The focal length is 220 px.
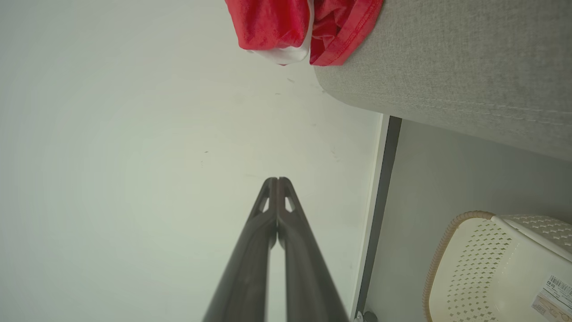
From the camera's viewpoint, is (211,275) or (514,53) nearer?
(514,53)

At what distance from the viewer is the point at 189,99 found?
21.87 inches

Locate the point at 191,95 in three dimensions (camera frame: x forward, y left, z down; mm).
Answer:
(553, 243, -215)

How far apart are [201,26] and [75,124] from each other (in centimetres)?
40.9

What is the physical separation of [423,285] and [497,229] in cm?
36.5

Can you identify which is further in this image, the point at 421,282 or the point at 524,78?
the point at 421,282

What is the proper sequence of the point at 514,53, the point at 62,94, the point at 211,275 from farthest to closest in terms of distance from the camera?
the point at 211,275 → the point at 62,94 → the point at 514,53

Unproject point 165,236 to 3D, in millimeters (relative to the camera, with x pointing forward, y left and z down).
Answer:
(720, 406, 191)

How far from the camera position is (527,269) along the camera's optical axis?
0.36 meters

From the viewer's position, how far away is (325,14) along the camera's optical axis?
0.20 m

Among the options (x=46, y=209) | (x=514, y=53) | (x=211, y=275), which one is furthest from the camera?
(x=211, y=275)

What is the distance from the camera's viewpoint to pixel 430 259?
1.961 feet

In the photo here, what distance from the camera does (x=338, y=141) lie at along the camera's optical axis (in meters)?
0.65

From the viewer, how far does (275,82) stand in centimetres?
56.2

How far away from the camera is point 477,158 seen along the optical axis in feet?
1.48

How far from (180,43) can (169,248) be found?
2.067ft

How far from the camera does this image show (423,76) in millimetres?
170

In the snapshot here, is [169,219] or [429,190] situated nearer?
[429,190]

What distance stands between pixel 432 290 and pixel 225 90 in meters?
0.66

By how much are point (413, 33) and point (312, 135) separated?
1.560ft

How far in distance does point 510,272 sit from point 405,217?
30.9cm

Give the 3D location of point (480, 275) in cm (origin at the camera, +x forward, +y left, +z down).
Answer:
(41.8, -38.8, 19.4)

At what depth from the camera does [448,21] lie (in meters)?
0.13
